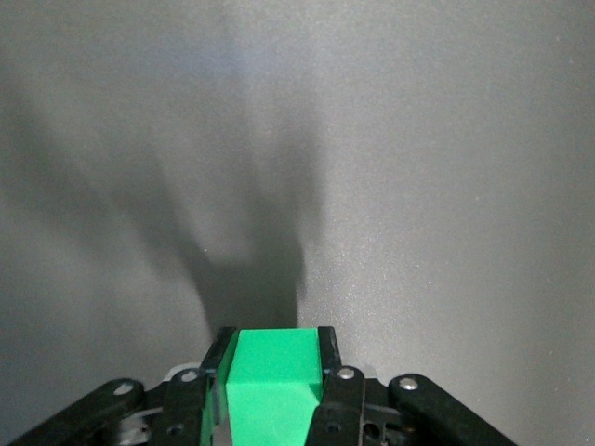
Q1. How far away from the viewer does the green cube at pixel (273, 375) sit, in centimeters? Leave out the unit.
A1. 13.4

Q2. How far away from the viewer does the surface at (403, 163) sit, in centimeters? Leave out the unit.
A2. 16.6

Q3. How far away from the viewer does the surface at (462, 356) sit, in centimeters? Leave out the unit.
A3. 20.8

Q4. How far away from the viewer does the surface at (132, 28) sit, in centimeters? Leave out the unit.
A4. 13.8

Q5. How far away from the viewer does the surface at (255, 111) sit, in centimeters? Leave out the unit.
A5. 15.2

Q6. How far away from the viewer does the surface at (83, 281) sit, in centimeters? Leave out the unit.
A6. 17.1

